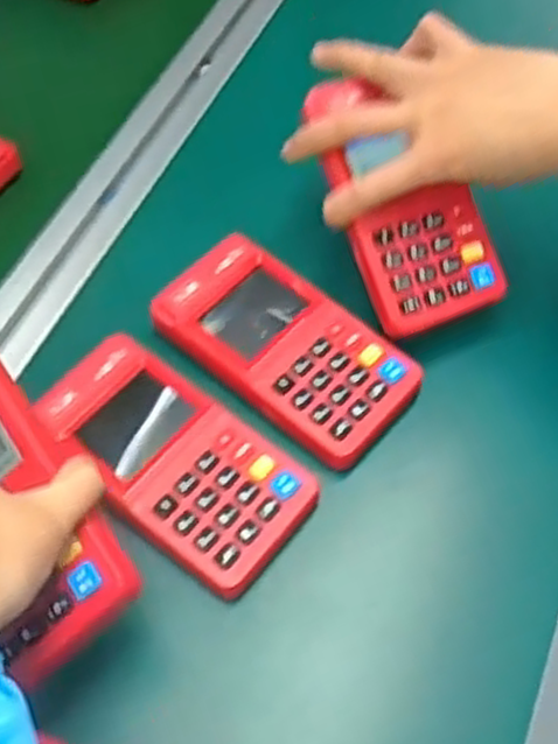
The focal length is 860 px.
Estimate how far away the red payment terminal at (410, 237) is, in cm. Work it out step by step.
Edge pixels: (351, 79), (450, 322)
Physical span ≈ 13.8 cm
Apparent span = √((450 - 351)² + (322 - 79)²) = 262 px
Distance from the camera = focal length · physical span / apparent span = 860 · 13.8 / 262 = 45.3 cm
